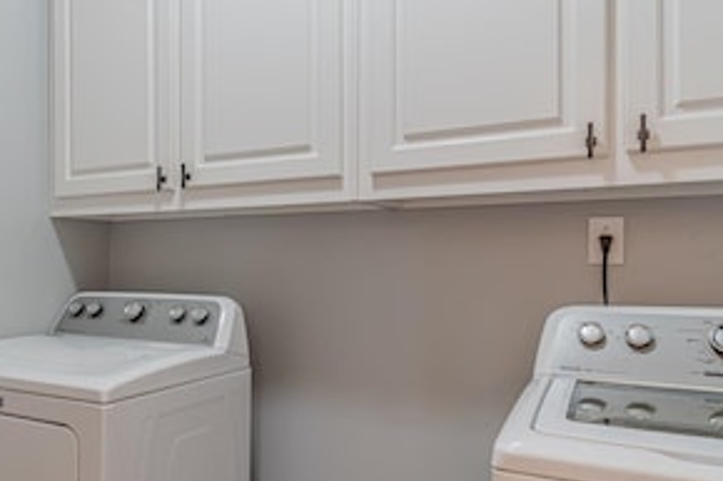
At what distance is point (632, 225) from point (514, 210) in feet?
0.87

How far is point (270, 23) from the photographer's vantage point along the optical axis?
5.52 feet

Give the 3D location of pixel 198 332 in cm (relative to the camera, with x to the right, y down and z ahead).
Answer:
(-49, 27, 178)

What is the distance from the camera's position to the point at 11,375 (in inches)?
52.3

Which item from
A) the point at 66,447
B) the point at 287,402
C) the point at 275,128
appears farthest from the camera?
the point at 287,402

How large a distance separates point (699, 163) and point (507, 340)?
62cm

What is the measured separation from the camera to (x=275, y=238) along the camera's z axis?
2.04 meters

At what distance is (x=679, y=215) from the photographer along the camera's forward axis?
5.55ft

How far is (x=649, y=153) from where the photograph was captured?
1.40 m

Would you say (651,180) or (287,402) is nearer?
(651,180)

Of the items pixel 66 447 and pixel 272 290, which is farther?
pixel 272 290

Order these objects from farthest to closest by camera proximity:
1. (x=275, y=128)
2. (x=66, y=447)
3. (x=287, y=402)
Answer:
(x=287, y=402) → (x=275, y=128) → (x=66, y=447)

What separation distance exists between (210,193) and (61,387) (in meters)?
0.70

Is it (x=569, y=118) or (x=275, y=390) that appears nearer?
(x=569, y=118)

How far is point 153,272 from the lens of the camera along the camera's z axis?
2205mm

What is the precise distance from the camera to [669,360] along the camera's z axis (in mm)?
1438

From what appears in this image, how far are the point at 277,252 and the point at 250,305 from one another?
20 centimetres

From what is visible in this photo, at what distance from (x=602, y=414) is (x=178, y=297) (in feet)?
3.91

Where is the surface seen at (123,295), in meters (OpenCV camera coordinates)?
(-0.78, 0.18, 1.93)

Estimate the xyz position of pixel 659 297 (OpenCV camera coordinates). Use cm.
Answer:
(67, 15, 168)

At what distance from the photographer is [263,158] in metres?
1.68

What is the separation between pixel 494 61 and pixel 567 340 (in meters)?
0.63

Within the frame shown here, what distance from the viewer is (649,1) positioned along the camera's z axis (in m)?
1.40
